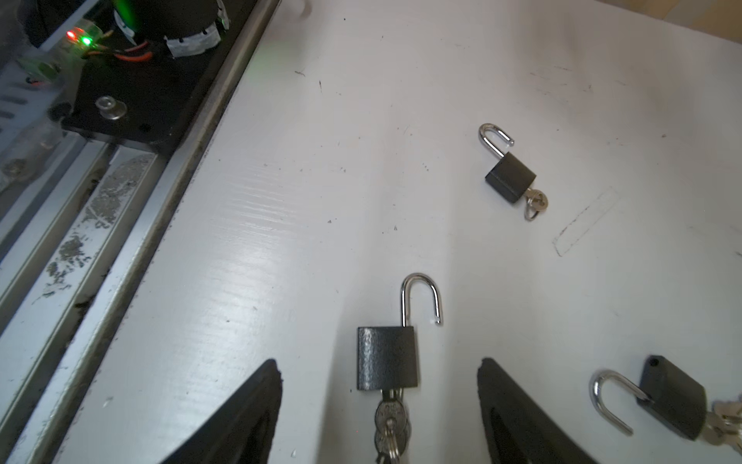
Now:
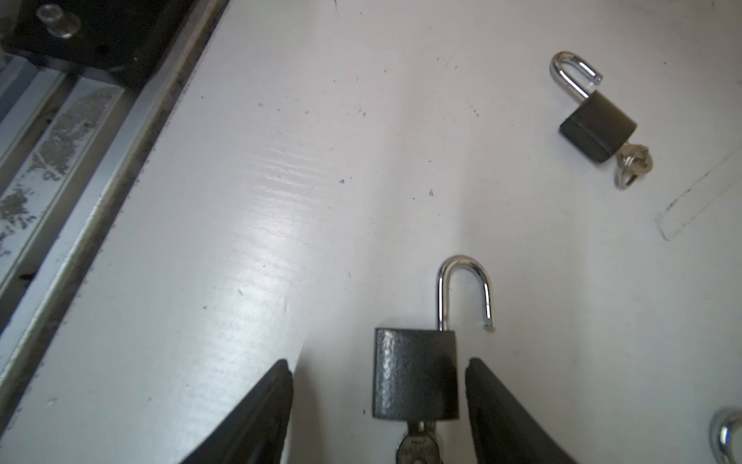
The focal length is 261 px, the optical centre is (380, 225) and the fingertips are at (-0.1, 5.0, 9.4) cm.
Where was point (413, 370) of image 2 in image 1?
[384, 354]
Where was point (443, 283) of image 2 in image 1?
[405, 293]
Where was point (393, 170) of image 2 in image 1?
[367, 212]
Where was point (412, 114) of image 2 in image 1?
[380, 170]
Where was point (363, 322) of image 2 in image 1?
[347, 325]
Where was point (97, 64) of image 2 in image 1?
[140, 139]
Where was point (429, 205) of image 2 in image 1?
[394, 237]
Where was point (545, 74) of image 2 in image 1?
[475, 138]
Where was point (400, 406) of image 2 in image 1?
[376, 380]
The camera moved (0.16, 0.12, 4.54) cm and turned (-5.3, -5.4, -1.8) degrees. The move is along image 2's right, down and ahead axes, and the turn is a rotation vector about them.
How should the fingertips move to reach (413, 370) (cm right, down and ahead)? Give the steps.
Match in image 1: (384, 354)
Lens distortion: small
Corrected for the turn = (384, 354) rotated by (5.3, 5.4, 1.8) degrees = (405, 326)
Shift in y = 326 - 370 = -44 px
Pixels from centre = 326 - 225 = 101 px
Depth = (focal length × move down - pixels from centre × move ahead) / shift = (261 × 0.12 - 101 × 4.54) / (-44) = (31.32 - 458.54) / (-44) = -427.22 / (-44) = 9.7 cm
Right of the camera ≈ 1.2 cm
Down from the camera ≈ 5.1 cm
From the fingertips = (right, down, depth) - fingertips = (1.2, 5.1, 9.7) - (-0.1, 5.0, 9.4) = (1.3, 0.1, 0.3) cm
Between the fingers? yes
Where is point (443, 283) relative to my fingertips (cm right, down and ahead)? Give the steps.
Match in image 1: (405, 293)
Lens distortion: small
Corrected for the turn = (405, 293) rotated by (5.3, 5.4, 1.8) degrees = (428, 270)
Shift in x = 428 - 443 = -15 px
Pixels from centre = 428 - 380 = 48 px
Depth = (focal length × move right - pixels from centre × move ahead) / shift = (261 × 0.16 - 48 × 4.54) / (-15) = (41.76 - 217.92) / (-15) = -176.16 / (-15) = 11.7 cm
Right of the camera ≈ 2.8 cm
Down from the camera ≈ 2.4 cm
From the fingertips = (right, down, depth) - fingertips = (2.8, 2.4, 11.7) - (-0.1, 5.0, 9.4) = (2.9, -2.6, 2.3) cm
Between the fingers? no
